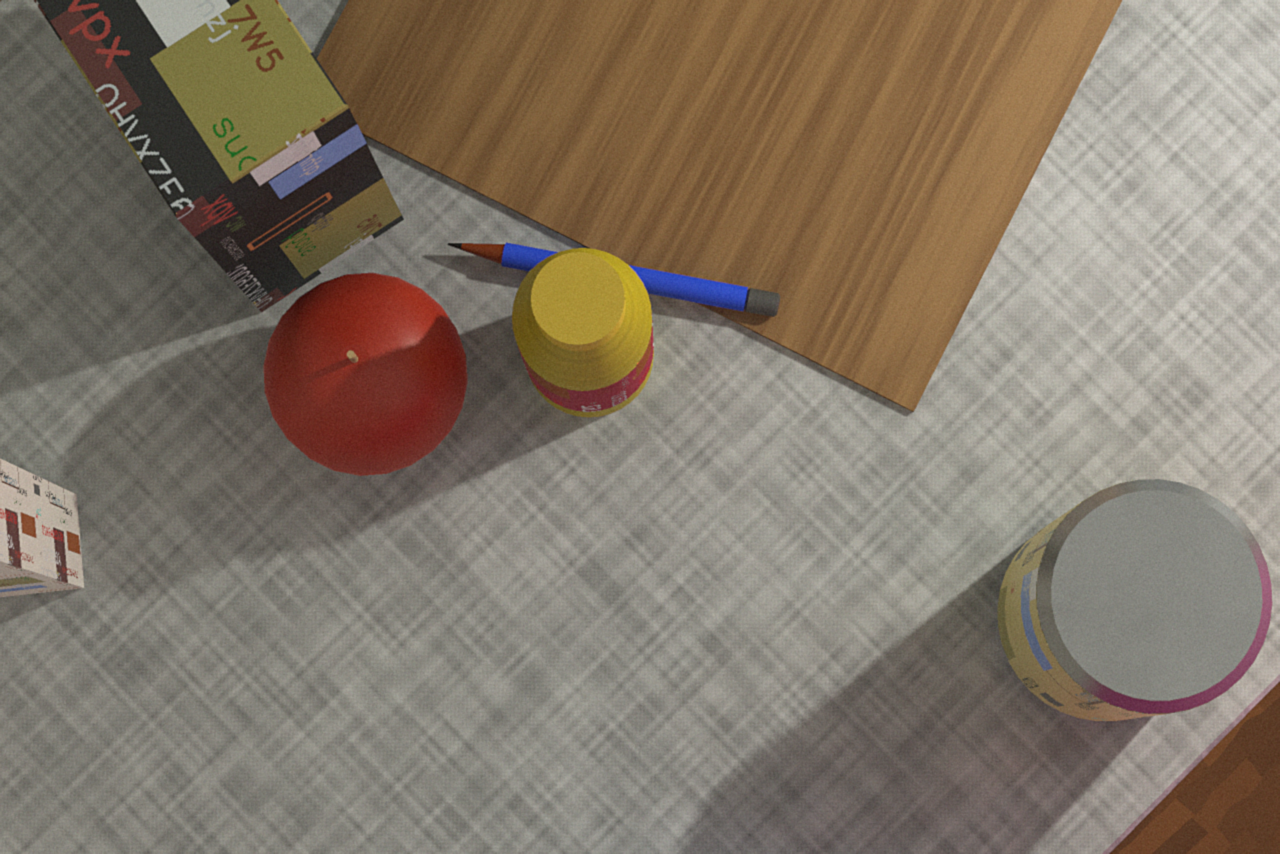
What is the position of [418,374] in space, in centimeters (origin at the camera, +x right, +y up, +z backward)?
(-7.5, 1.8, -87.8)

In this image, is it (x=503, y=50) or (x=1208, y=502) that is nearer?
(x=1208, y=502)

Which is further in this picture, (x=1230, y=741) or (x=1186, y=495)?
(x=1230, y=741)

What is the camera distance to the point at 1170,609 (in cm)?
81.3

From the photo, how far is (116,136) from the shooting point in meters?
0.952

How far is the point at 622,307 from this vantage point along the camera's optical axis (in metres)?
0.829

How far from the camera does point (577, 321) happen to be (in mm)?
829

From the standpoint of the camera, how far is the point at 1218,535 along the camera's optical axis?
0.816 metres

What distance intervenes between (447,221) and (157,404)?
0.124 m

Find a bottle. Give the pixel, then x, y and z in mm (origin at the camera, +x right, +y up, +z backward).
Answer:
(584, 331), at (-18, 30, -829)

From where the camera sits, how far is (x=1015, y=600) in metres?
0.869

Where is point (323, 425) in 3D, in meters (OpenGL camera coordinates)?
(-0.107, 0.001, -0.878)

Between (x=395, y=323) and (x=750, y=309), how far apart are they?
0.132m

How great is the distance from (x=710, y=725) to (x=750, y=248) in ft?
0.564

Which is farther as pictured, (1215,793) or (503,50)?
(1215,793)

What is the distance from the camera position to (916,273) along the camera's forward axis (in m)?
0.937

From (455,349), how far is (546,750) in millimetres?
147

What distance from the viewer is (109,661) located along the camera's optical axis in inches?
36.46
